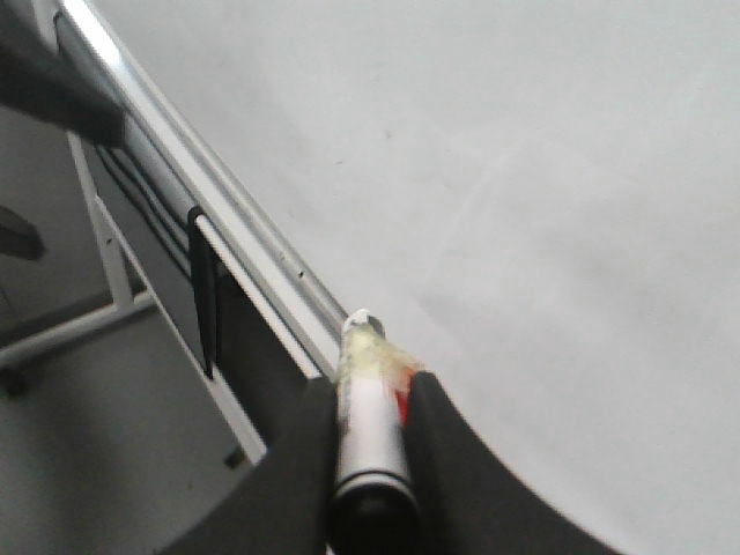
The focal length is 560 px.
the surface at column 502, row 54 z distance from camera (centimetres) = 17.9
camera depth of the surface at column 544, row 309 (centimetres) = 20.4
d(the surface at column 502, row 54, the surface at column 544, row 309) (centimetres) = 8.8
depth at the surface at column 94, row 217 (centimetres) = 101.7
the surface at column 696, row 280 depth from viewpoint (centimetres) = 15.5
depth reading for the surface at column 215, row 239 (centimetres) = 51.2
